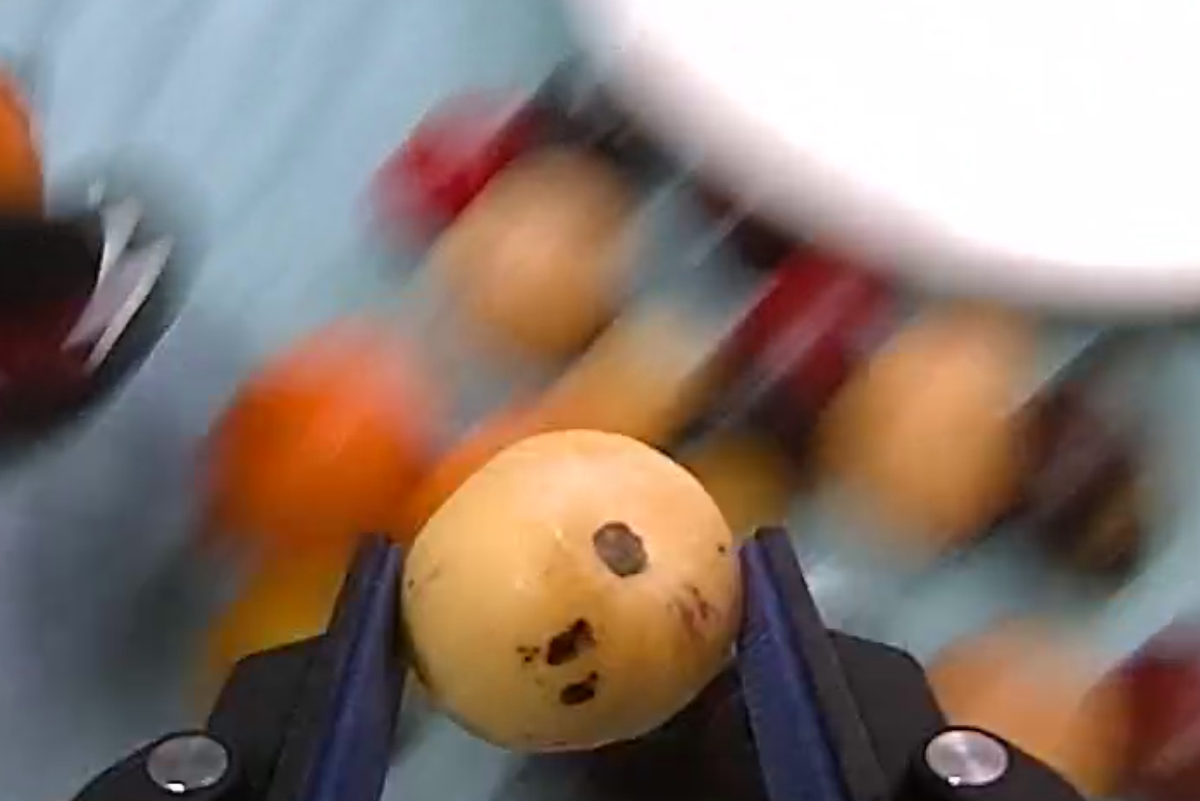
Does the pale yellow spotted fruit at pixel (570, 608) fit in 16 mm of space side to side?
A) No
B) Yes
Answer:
A
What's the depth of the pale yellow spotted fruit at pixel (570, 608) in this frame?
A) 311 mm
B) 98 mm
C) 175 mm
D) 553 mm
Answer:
B
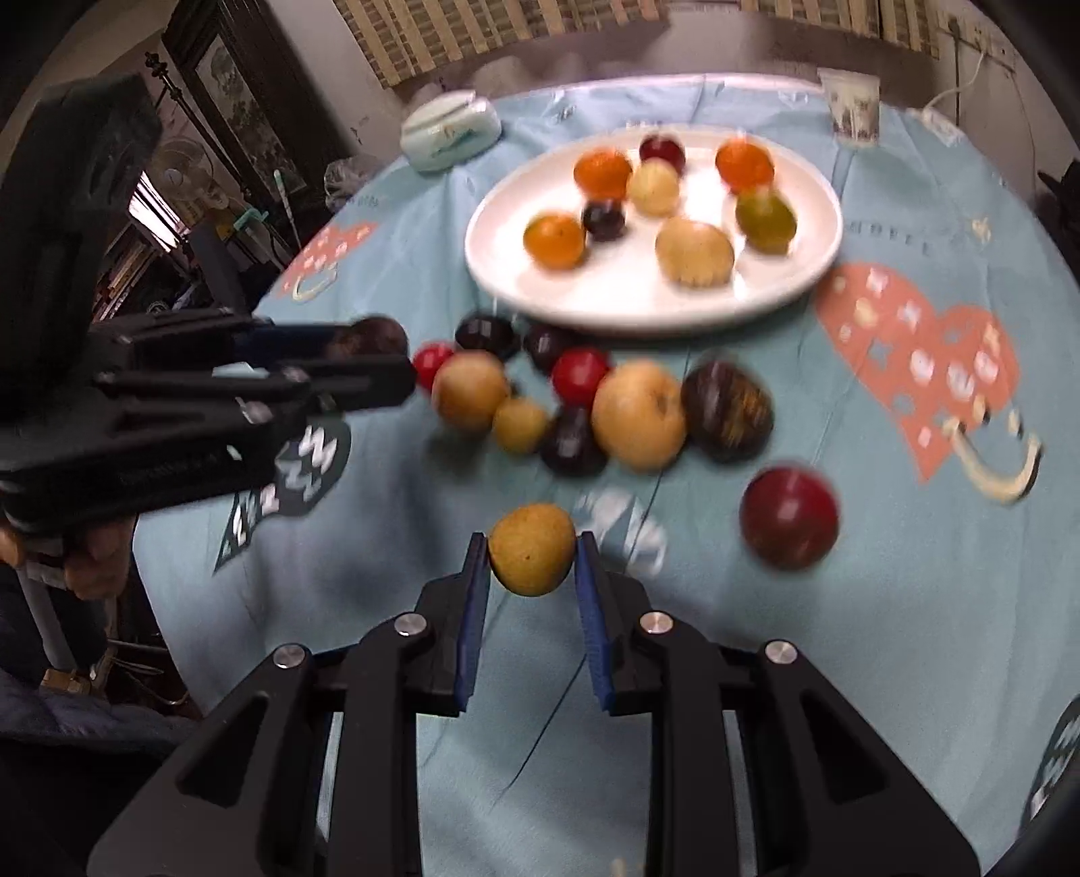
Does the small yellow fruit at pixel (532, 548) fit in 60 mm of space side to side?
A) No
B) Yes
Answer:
B
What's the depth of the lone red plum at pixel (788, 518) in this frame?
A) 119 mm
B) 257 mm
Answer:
A
